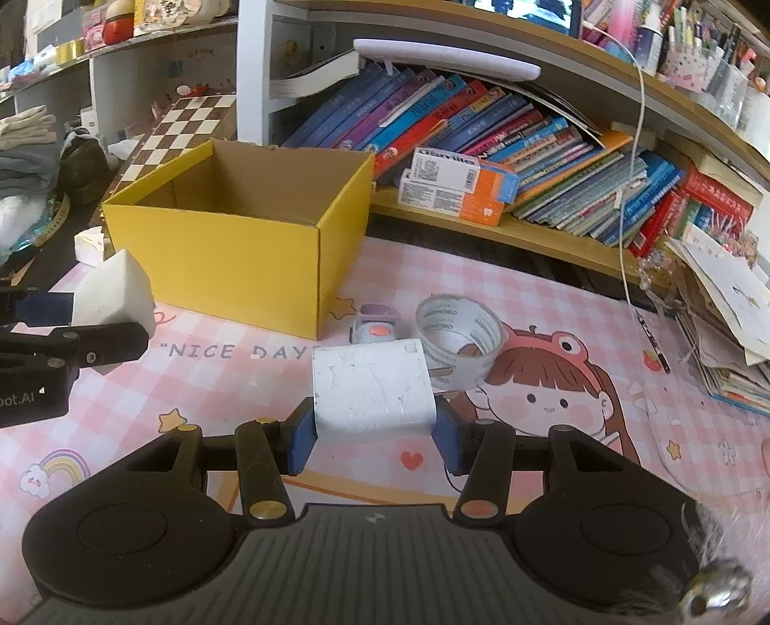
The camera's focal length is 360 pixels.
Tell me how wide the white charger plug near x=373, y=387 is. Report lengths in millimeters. 45 mm
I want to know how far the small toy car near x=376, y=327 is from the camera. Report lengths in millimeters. 296 mm
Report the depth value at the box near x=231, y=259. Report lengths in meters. 0.285 m
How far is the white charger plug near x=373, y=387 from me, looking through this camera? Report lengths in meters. 0.135 m
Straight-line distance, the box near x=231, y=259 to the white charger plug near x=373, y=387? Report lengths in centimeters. 20.7 cm
